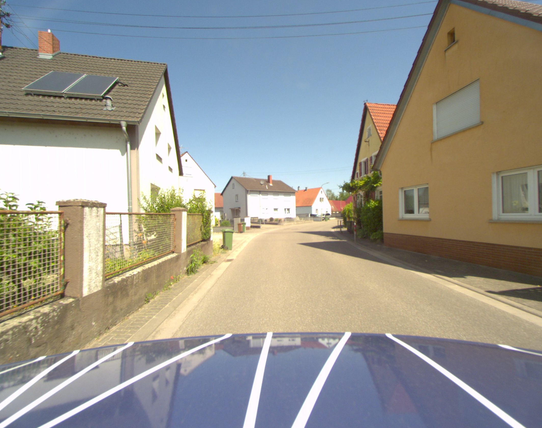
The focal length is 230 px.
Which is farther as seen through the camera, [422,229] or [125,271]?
[422,229]

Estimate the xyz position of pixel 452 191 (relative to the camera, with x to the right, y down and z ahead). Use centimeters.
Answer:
(552, -69, 711)

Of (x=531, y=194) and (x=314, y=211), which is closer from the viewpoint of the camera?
(x=531, y=194)

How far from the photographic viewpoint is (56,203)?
7.18 meters

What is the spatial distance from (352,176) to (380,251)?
8902 millimetres

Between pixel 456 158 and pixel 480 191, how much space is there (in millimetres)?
1225

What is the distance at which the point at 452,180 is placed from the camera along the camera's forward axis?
7.13 meters

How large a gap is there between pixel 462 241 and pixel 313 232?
1448 centimetres

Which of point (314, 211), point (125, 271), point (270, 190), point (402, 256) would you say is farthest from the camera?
point (314, 211)

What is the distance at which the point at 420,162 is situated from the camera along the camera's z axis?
8.32 m

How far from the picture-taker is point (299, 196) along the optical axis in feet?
212

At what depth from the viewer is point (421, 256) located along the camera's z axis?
328 inches

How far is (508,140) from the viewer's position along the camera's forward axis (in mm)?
5665

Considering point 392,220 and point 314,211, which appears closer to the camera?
point 392,220

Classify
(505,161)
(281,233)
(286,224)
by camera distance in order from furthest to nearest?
(286,224) > (281,233) > (505,161)

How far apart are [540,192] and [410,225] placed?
3751 mm

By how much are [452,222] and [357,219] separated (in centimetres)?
782

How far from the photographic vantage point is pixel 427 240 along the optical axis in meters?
8.05

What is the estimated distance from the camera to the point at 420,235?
8.33 meters

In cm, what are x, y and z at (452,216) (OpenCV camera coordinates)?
(554, 8, 712)

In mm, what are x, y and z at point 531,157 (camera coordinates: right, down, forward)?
(5807, -1250, 5223)

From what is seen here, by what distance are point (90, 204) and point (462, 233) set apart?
11.4 meters

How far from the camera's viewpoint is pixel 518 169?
17.9 ft
